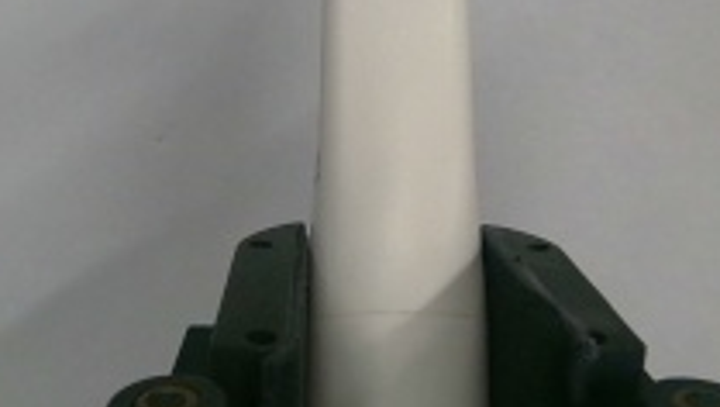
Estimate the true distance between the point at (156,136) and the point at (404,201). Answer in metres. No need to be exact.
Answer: The distance is about 0.08 m.
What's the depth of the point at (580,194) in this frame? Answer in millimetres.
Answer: 166 mm or so.
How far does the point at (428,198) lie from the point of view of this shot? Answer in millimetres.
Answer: That's 85 mm.
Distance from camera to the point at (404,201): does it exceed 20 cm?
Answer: no
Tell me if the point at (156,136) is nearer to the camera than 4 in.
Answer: no
